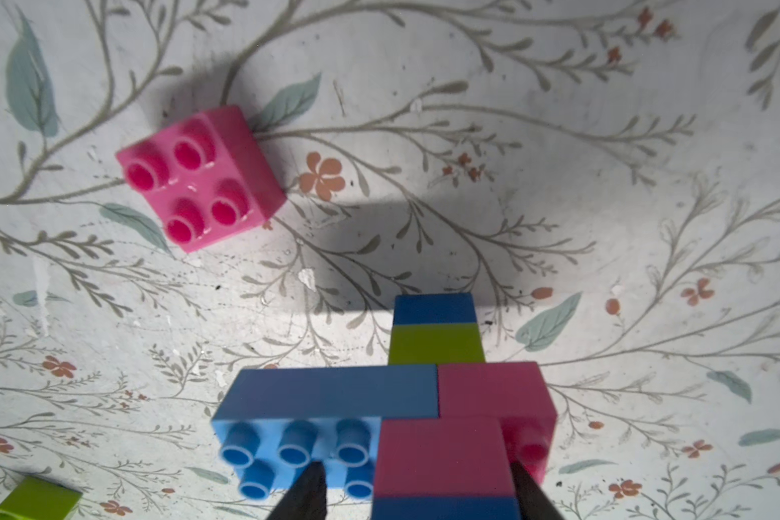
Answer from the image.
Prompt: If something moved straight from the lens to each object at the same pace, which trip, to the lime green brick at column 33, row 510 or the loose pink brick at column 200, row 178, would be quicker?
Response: The loose pink brick

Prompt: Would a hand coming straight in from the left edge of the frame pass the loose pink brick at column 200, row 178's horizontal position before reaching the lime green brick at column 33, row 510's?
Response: No

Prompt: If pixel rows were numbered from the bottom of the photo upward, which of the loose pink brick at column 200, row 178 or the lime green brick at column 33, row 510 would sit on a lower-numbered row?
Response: The lime green brick

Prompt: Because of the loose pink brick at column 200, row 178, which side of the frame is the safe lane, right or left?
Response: Right

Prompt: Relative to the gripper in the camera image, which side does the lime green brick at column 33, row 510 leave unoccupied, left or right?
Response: Right

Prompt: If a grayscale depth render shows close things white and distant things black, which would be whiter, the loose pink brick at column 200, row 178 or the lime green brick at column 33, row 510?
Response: The loose pink brick

